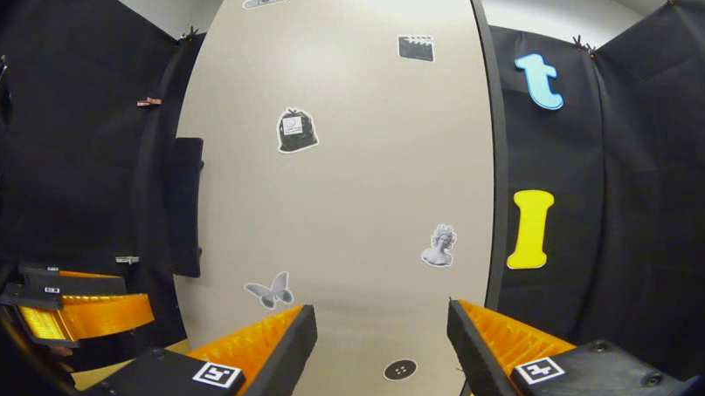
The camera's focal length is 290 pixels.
1. Report the depth value at the spot at pixel (462, 331).
114 mm
2. If I'm looking through this camera, how far away is the spot at pixel (554, 121)?
755 mm
3. What's the depth to the spot at pixel (519, 248)?
784 mm
4. Which has the lower depth value, the spot at pixel (289, 379) or the spot at pixel (580, 101)?
the spot at pixel (289, 379)
5. Quick one: the spot at pixel (535, 352) or the spot at pixel (534, 227), which is farther out from the camera?
the spot at pixel (534, 227)
